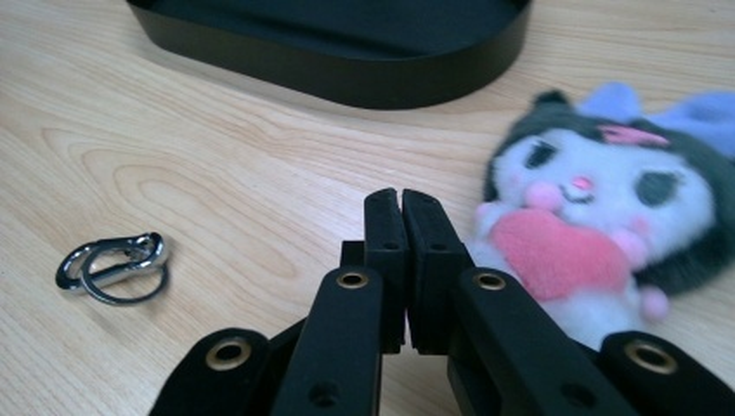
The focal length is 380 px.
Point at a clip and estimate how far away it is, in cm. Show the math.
Position in the image: (141, 247)
Opposite edges: (56, 281), (166, 264)
Apparent span = sqrt((166 - 56)^2 + (281 - 264)^2) = 111 px
Real span: about 4.4 cm
Depth = focal length * real span / apparent span = 380 * 4.4 / 111 = 15.1 cm
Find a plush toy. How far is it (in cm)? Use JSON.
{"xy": [605, 215], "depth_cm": 11.1}
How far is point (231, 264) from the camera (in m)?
0.15
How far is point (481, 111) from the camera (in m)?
0.19
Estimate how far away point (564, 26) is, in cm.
22.6
